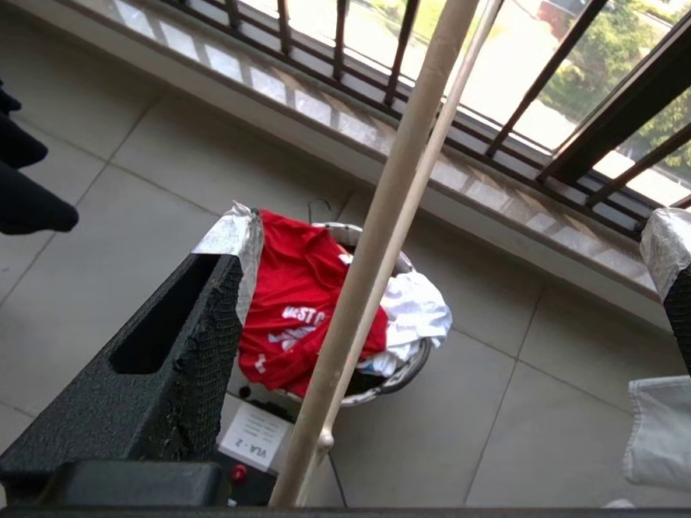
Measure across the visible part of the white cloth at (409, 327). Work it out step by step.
Actual size ≈ 19.4 cm
Edges: (393, 373), (428, 279)
Apparent size = √((428 - 393)² + (373 - 279)²) = 100 px
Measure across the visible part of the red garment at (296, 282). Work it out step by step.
Actual size ≈ 31.5 cm
Edges: (279, 388), (307, 224)
Apparent size = √((307 - 279)² + (388 - 224)²) = 166 px
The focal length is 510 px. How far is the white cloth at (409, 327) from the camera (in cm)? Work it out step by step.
Distance from the camera = focal length · actual size / apparent size = 510 · 19.4 / 100 = 98.9 cm
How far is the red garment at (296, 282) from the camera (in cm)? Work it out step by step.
Distance from the camera = focal length · actual size / apparent size = 510 · 31.5 / 166 = 96.8 cm
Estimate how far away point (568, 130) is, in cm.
106.9
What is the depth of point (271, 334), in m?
0.92
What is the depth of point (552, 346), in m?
1.40
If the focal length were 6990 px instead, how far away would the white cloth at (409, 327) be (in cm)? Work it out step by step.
Distance from the camera = focal length · actual size / apparent size = 6990 · 19.4 / 100 = 1356.1 cm
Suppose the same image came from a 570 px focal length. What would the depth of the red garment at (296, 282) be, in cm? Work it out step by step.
Distance from the camera = focal length · actual size / apparent size = 570 · 31.5 / 166 = 108.2 cm
